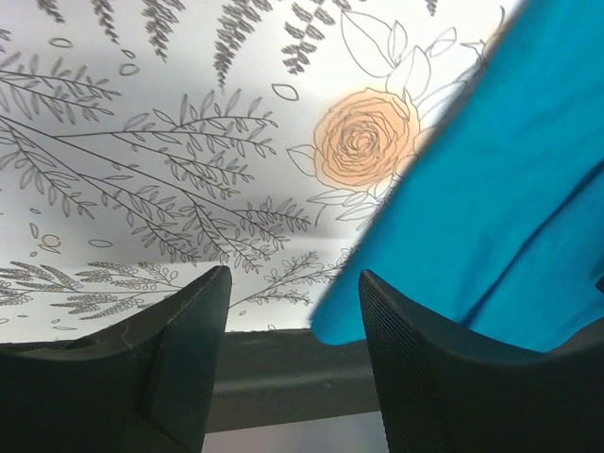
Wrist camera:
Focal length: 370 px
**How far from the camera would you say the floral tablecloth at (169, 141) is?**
Roughly 0.120 metres from the viewpoint.

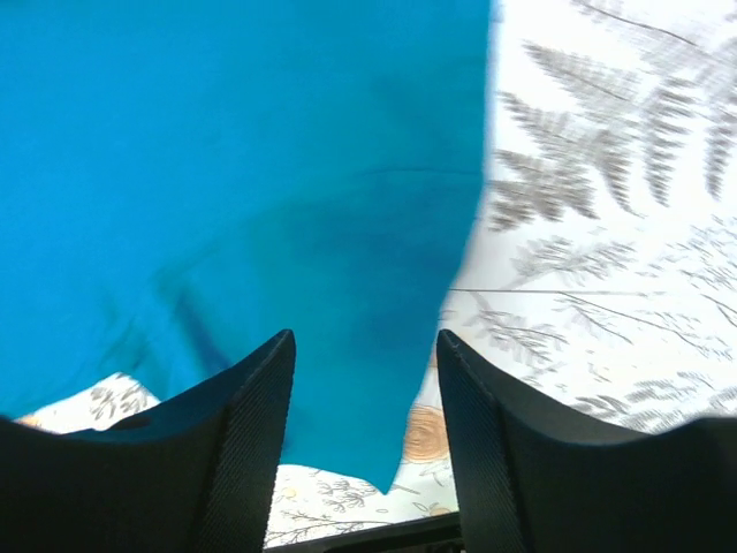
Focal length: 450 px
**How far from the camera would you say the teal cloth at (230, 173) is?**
Roughly 0.186 metres from the viewpoint.

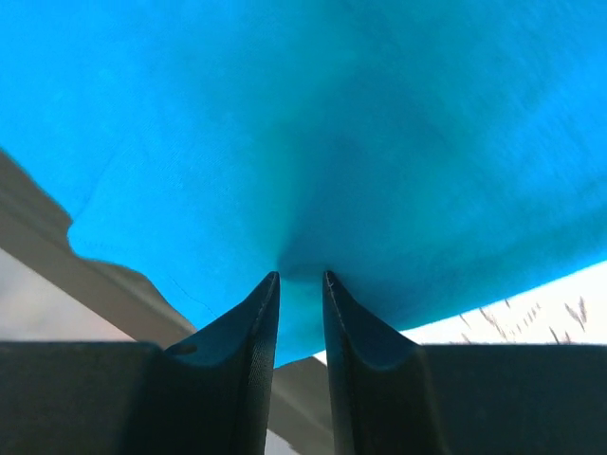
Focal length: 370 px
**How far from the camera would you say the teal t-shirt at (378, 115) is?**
Roughly 0.102 metres from the viewpoint.

